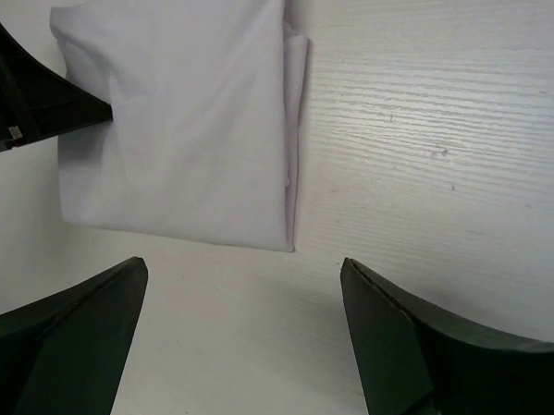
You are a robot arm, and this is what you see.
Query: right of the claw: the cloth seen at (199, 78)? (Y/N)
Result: N
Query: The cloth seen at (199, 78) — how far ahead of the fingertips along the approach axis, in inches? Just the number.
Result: 7.8
